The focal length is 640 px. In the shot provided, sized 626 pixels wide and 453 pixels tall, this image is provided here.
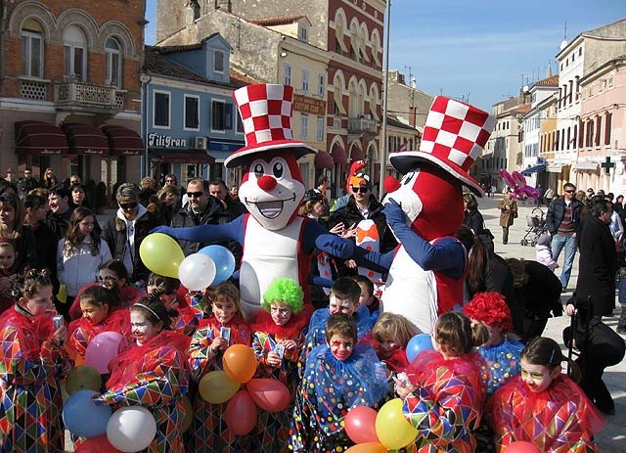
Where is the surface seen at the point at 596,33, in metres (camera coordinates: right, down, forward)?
(15.48, -10.53, 35.09)

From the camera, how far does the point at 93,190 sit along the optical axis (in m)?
18.4

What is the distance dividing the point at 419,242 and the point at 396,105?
170ft

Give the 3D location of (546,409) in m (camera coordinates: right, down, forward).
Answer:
(1.02, 0.80, 2.81)

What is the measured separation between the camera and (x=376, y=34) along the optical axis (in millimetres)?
38938

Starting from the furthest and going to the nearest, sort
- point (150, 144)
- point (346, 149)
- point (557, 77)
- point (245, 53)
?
1. point (557, 77)
2. point (346, 149)
3. point (245, 53)
4. point (150, 144)

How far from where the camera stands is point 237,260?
4.95 meters

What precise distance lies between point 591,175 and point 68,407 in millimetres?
33363

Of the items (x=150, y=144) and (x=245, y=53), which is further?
(x=245, y=53)

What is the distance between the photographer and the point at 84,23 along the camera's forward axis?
19.4 metres

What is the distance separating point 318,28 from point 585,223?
27.7 meters

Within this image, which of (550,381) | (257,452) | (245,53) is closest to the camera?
(550,381)

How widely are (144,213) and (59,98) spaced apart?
48.4 ft

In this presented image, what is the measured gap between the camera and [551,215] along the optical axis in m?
10.0

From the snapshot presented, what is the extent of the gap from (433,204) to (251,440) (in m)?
1.83

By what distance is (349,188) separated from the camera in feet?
19.0

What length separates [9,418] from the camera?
134 inches

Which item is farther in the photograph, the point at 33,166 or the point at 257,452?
the point at 33,166

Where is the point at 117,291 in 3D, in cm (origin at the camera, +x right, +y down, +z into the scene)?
(-132, 44, 435)

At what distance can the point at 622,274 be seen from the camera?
25.7 feet

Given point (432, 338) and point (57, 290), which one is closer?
point (432, 338)

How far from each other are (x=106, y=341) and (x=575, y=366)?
2514 millimetres

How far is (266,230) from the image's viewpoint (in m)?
4.38
